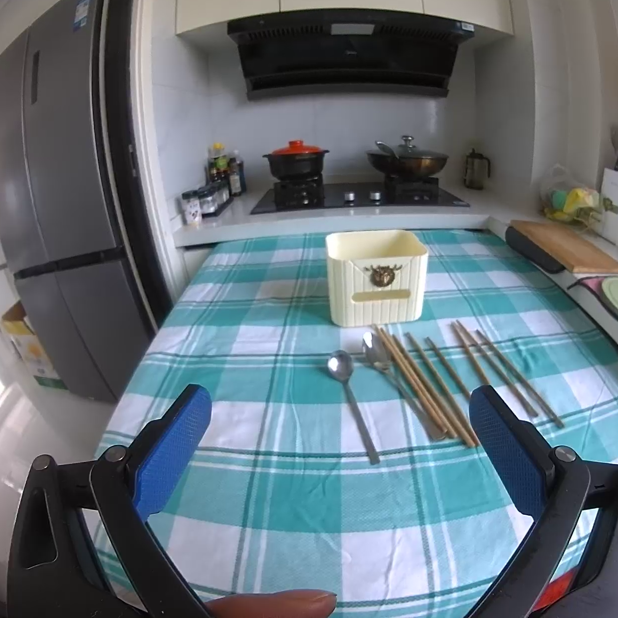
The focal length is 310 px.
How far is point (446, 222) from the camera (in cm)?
90.1
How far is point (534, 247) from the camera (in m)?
0.669
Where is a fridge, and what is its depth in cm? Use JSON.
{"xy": [101, 261], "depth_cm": 82.4}
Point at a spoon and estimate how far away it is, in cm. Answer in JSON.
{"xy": [378, 357], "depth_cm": 43.3}
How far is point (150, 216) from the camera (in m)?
0.765
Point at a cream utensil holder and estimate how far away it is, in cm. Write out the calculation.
Pixel: (375, 270)
Edge pixels: (328, 280), (425, 274)
Size in the image = sqrt((425 - 328)**2 + (280 - 274)**2) = 97 px
Physical size ~ 15.6 cm
Distance = focal length * physical size / size in the image = 310 * 15.6 / 97 = 49.9 cm
